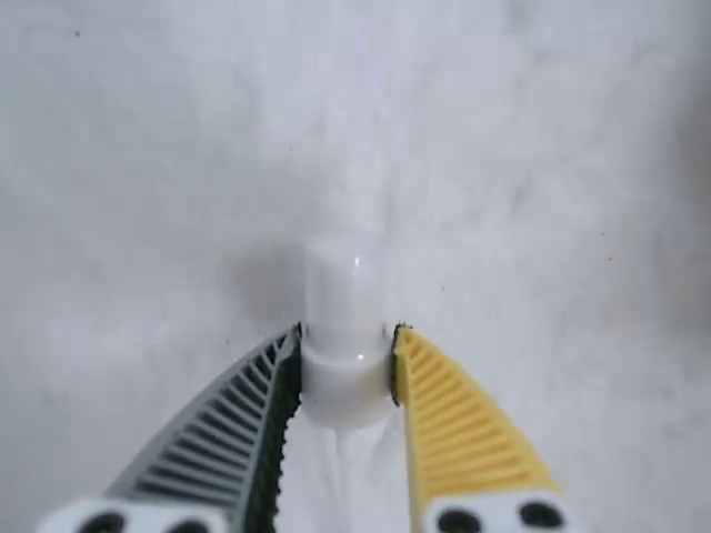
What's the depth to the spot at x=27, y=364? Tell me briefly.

The spot at x=27, y=364 sits about 14.6 centimeters away.

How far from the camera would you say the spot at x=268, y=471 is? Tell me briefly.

8.9 centimeters, roughly.

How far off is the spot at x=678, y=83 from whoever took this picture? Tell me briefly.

It's about 14.0 centimeters away.

